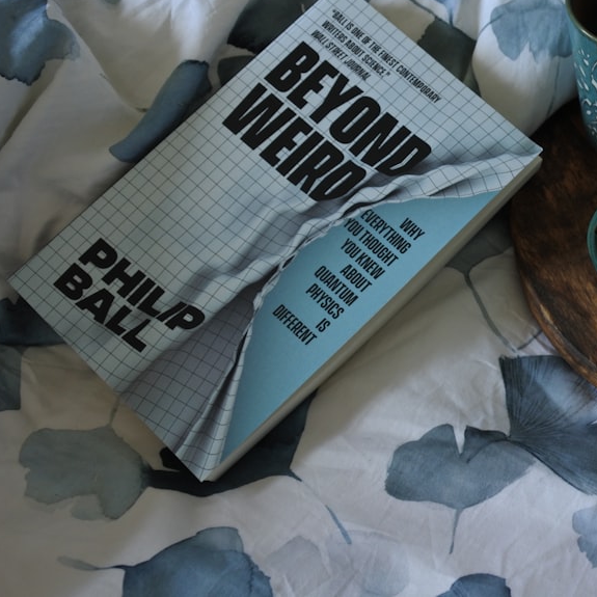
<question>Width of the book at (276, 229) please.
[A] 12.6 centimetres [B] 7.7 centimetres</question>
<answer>A</answer>
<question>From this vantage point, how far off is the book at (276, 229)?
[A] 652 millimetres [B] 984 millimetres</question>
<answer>A</answer>
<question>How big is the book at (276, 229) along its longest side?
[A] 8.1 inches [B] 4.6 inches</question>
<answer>A</answer>
